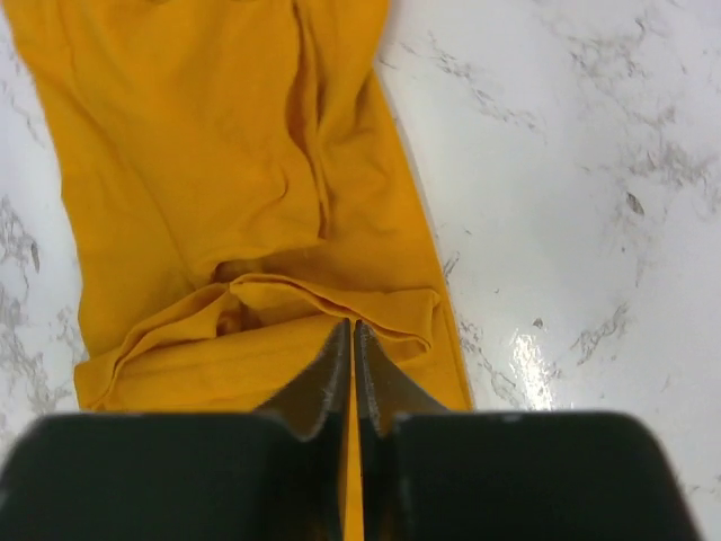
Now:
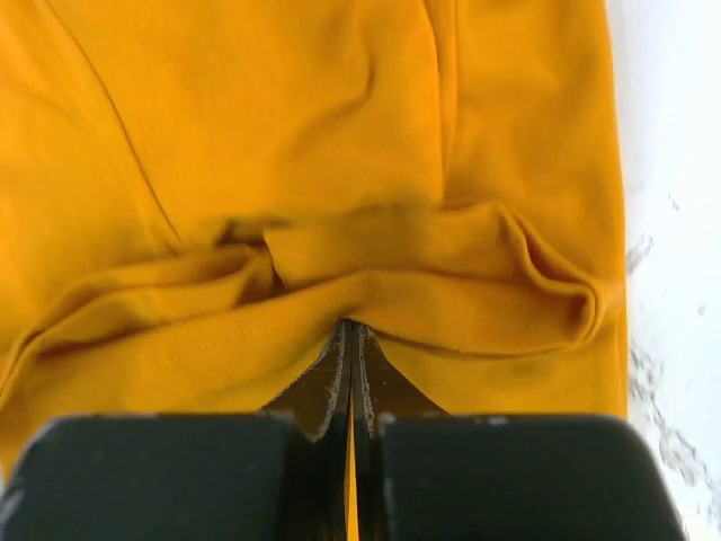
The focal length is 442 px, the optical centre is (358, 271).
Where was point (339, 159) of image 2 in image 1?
[271, 226]
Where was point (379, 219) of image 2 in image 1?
[294, 255]
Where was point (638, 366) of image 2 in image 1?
[467, 331]
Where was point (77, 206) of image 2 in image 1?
[142, 267]
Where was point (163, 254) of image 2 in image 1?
[188, 289]
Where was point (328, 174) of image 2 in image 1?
[265, 234]
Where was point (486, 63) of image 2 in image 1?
[341, 170]
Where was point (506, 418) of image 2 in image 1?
on the gripper
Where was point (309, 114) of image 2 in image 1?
[256, 206]
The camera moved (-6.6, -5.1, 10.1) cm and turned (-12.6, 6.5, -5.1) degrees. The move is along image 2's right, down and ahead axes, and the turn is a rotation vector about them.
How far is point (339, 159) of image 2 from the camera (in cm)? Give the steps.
In image 1: (271, 226)
Lens distortion: small
With the camera's turn undone = (271, 226) rotated by (12.6, -6.5, 5.1) degrees = (221, 110)
Disparity in x = 221 - 339 = -118 px
Pixels from centre = 221 - 358 = -137 px
Depth = (focal length * move right - pixels from centre * move ahead) / disparity = (442 * (-6.6) - (-137) * 10.1) / (-118) = (-2917.2 - (-1383.7)) / (-118) = -1533.5 / (-118) = 13.0 cm
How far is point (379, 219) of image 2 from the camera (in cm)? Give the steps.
In image 1: (294, 255)
Lens distortion: small
With the camera's turn undone = (294, 255) rotated by (12.6, -6.5, 5.1) degrees = (245, 145)
Disparity in x = 245 - 379 = -134 px
Pixels from centre = 245 - 358 = -113 px
Depth = (focal length * move right - pixels from centre * move ahead) / disparity = (442 * (-6.6) - (-113) * 10.1) / (-134) = (-2917.2 - (-1141.3)) / (-134) = -1775.9 / (-134) = 13.3 cm
